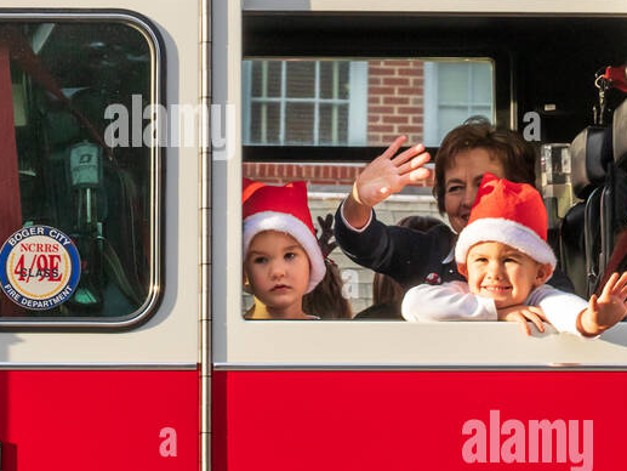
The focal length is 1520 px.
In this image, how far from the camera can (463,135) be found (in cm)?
403

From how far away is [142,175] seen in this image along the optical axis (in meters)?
3.23

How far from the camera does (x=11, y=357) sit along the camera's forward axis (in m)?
3.17

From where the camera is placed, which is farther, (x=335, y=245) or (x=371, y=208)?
(x=335, y=245)

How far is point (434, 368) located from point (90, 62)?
0.98m

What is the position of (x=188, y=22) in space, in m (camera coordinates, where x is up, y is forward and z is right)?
(0.46, 3.24, -0.27)

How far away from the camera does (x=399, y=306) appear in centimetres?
386

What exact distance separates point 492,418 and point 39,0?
130cm

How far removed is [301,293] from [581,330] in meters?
0.61

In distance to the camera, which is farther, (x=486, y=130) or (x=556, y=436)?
(x=486, y=130)

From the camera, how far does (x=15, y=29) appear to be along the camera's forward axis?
3.23m

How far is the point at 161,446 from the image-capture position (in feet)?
10.4

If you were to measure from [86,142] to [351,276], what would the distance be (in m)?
2.07

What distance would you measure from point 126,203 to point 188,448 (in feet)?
1.74

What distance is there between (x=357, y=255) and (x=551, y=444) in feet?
2.86

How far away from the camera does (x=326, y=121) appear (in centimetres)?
1033

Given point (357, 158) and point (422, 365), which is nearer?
point (422, 365)

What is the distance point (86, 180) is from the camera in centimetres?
323

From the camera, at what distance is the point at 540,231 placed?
3451 mm

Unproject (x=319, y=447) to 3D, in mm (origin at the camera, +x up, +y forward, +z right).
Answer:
(-441, 3204, 11)

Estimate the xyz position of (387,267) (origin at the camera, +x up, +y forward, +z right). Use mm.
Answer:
(-83, 4012, 191)
